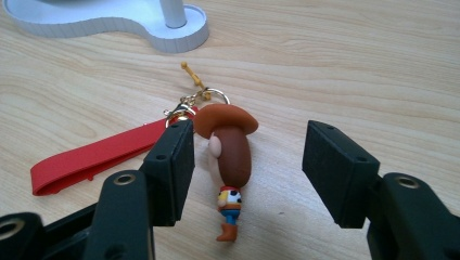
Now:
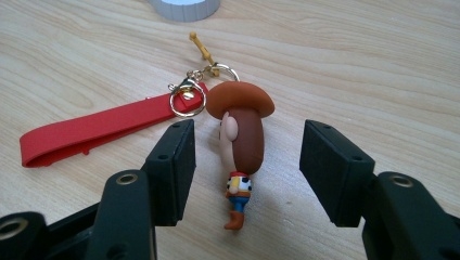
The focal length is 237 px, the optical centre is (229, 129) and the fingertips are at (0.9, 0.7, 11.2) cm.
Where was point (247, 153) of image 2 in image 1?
[233, 168]
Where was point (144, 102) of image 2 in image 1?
[142, 128]
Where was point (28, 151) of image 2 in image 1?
[38, 180]
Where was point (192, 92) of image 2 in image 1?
[186, 116]
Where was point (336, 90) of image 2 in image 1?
[321, 103]
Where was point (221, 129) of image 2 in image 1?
[209, 148]
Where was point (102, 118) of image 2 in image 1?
[104, 145]
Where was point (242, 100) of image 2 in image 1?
[224, 119]
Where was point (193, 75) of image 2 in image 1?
[186, 100]
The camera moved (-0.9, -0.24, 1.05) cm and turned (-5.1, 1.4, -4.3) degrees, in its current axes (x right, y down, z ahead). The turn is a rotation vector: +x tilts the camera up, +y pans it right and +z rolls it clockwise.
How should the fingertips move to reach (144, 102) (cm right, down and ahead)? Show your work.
In image 1: (142, 128)
Lens distortion: small
Without the rotation = (142, 128) rotated by (5.1, -1.4, 4.3) degrees = (136, 100)
Disparity in x = 136 - 144 = -8 px, too small to triangulate
Depth ≈ 14.6 cm
Right of the camera = (x - centre x) · depth / focal length = (144 - 229) · 14.6 / 237 = -5.2 cm
Down from the camera = (y - centre y) · depth / focal length = (102 - 129) · 14.6 / 237 = -1.7 cm
From the fingertips = (right, down, depth) - fingertips = (-5.2, -1.7, 14.6) - (0.9, 0.7, 11.2) = (-6.1, -2.4, 3.4) cm
Between the fingers? no
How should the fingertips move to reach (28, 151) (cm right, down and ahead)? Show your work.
In image 1: (38, 180)
Lens distortion: small
Without the rotation = (38, 180) rotated by (5.1, -1.4, 4.3) degrees = (28, 144)
Disparity in y = 144 - 151 = -7 px, too small to triangulate
Depth ≈ 12.1 cm
Right of the camera = (x - centre x) · depth / focal length = (28 - 229) · 12.1 / 237 = -10.3 cm
Down from the camera = (y - centre y) · depth / focal length = (151 - 129) · 12.1 / 237 = 1.1 cm
From the fingertips = (right, down, depth) - fingertips = (-10.3, 1.1, 12.1) - (0.9, 0.7, 11.2) = (-11.2, 0.4, 0.9) cm
Between the fingers? no
